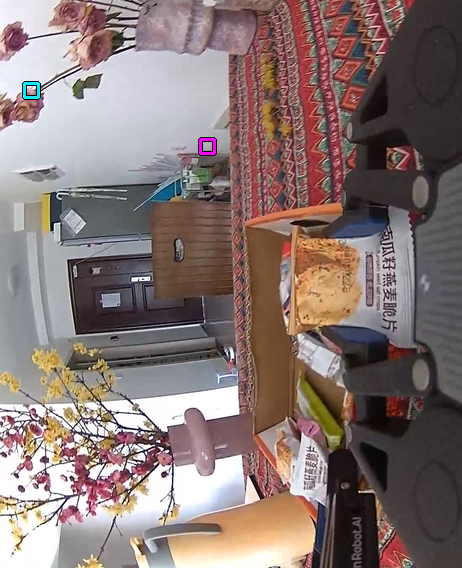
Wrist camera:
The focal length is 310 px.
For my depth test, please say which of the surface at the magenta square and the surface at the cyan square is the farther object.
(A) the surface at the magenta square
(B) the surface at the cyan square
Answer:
(A) the surface at the magenta square
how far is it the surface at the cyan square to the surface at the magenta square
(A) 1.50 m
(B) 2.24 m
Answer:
(A) 1.50 m
